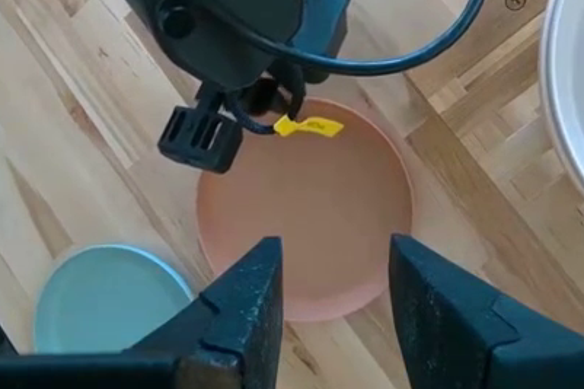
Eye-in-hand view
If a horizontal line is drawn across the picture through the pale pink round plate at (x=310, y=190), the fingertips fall below it.
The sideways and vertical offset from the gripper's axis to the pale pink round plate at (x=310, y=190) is 0.4 cm right and 10.0 cm down.
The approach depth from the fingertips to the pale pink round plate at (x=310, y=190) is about 28.4 cm.
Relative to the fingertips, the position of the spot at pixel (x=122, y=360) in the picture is lower.
